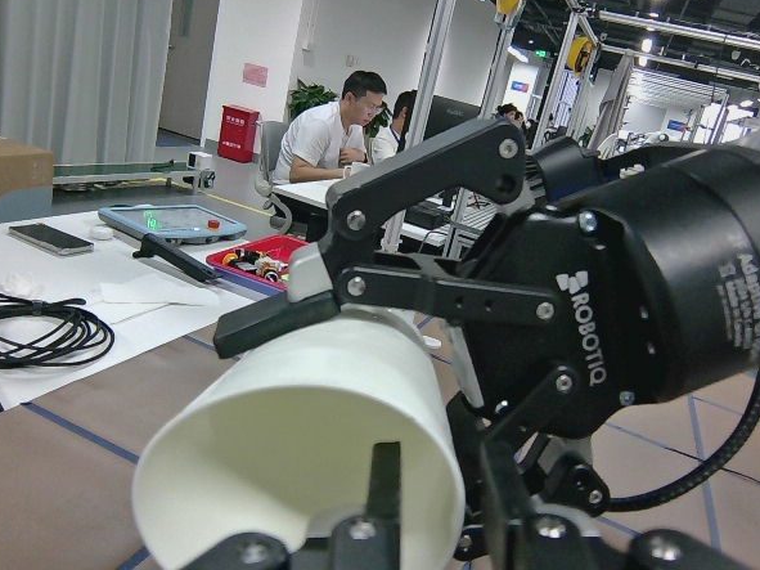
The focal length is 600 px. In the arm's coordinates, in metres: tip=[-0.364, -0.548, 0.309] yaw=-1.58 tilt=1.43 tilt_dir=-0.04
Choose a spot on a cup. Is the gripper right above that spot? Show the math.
Cup: pixel (266, 454)
Where the gripper would land: (452, 477)
Offset right in the picture ~ -0.050 m
Offset up in the picture ~ -0.001 m
Picture right, in the arm's axes = (cos(yaw), sin(yaw)) = (cos(-1.58), sin(-1.58)) = (-0.009, -1.000)
Picture up, in the arm's axes = (-sin(yaw), cos(yaw)) = (1.000, -0.009)
Move = offset right * picture right + offset up * picture up = -0.050 * (-0.009, -1.000) + (-0.001) * (1.000, -0.009) = (-0.001, 0.050) m
Target = tip + move = (-0.364, -0.548) + (-0.001, 0.050) = (-0.365, -0.498) m
Distance to move = sqrt((-0.001)**2 + 0.050**2) = 0.050 m
Lined up (within 0.02 m)? 0.050 >= 0.02, so no
